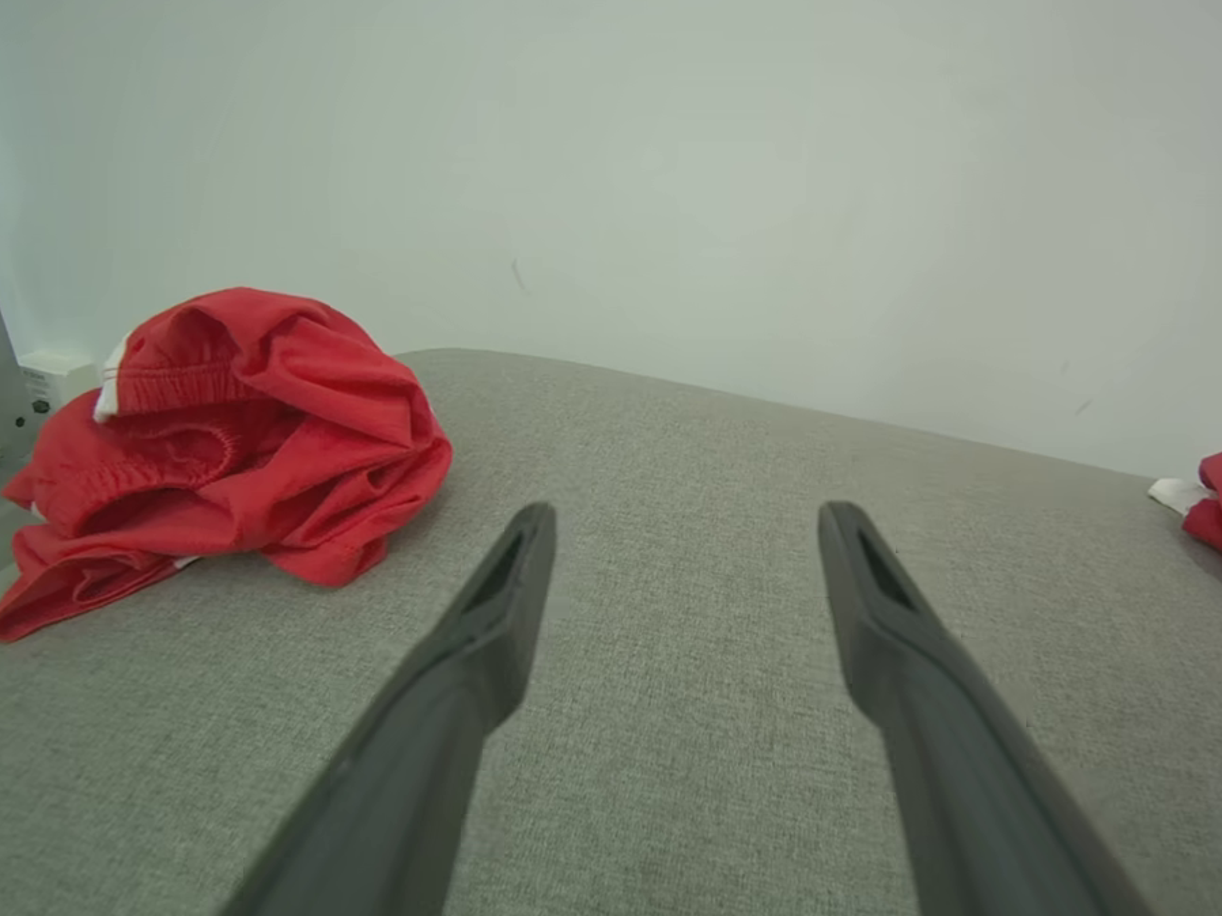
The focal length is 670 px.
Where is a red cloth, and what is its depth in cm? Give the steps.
Position in the image: (234, 458)
Endpoints: (10, 483), (431, 413)
Size in the image = sqrt((431 - 10)^2 + (483 - 413)^2) = 427 px
True size: about 18.8 cm
Distance from the camera = focal length * true size / size in the image = 670 * 18.8 / 427 = 29.5 cm
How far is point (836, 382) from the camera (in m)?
0.65
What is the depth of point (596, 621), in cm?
25.8
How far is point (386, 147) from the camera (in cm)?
62.3
